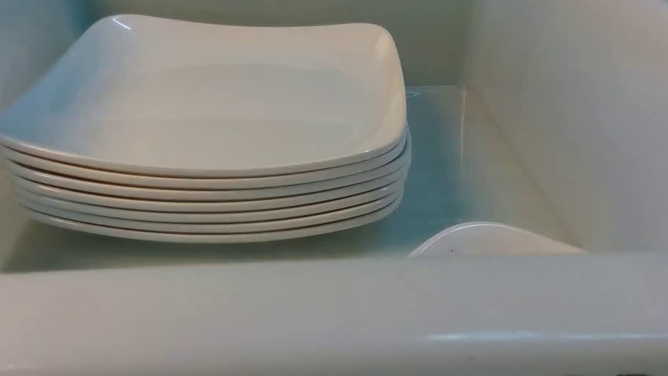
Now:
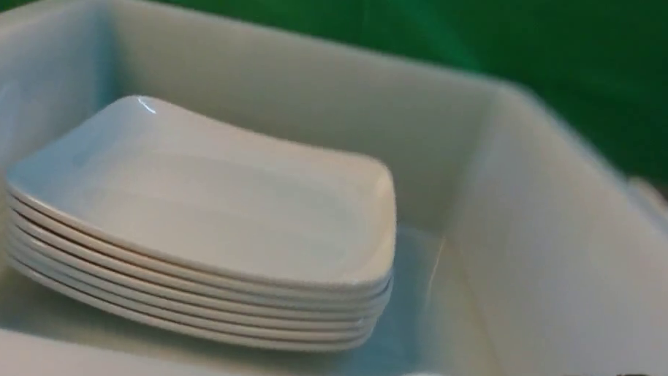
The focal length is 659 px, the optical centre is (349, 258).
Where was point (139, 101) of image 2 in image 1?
[114, 21]
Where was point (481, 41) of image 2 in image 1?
out of view
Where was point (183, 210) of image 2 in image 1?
[181, 121]
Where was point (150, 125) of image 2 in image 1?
[131, 43]
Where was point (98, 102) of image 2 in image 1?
[75, 31]
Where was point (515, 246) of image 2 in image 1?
[538, 74]
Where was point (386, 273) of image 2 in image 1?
[401, 134]
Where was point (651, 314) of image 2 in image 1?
out of view
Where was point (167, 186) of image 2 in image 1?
[161, 101]
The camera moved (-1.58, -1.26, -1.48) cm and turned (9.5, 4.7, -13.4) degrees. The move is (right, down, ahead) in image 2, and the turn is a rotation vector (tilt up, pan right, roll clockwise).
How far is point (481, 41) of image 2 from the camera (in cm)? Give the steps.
Same point in image 1: out of view, so can't triangulate
Depth by eye ≈ 62.2 cm
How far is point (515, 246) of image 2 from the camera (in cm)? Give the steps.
Same point in image 1: (538, 74)
Lens distortion: small
With the camera's turn undone = (538, 74) rotated by (-9.5, -4.7, 13.4) degrees = (500, 229)
Disparity in y = 229 - 246 = -17 px
Pixels from centre = 229 - 258 = -29 px
Depth = (focal length * move down - pixels from centre * move ahead) / disparity = (659 * (-1.26) - (-29) * (-1.48)) / (-17) = (-830.34 - 42.92) / (-17) = -873.26 / (-17) = 51.4 cm
